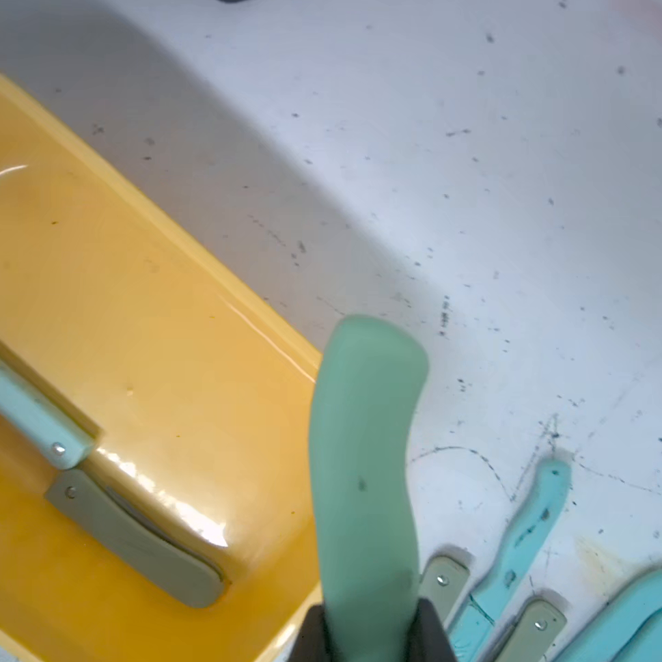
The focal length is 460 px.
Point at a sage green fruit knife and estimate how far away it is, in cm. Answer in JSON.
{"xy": [365, 464], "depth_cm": 8.0}
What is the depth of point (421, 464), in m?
0.247
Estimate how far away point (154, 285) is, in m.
0.231
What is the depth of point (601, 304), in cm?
24.2
